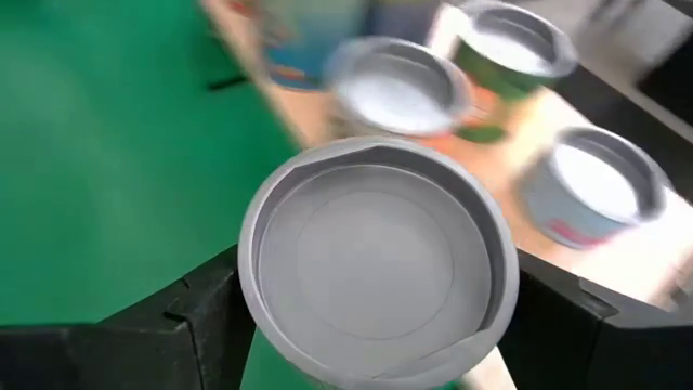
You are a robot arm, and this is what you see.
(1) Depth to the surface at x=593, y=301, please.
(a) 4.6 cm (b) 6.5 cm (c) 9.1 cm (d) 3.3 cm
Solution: (b)
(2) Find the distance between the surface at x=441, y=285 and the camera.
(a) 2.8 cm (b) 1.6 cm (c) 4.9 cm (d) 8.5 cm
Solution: (d)
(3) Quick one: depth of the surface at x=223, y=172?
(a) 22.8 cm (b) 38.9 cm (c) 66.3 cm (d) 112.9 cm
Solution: (b)
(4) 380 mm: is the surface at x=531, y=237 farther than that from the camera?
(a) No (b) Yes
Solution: (a)
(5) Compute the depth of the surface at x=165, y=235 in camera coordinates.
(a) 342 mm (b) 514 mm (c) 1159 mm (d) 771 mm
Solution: (a)
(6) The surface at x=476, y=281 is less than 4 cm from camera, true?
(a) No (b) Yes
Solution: (a)
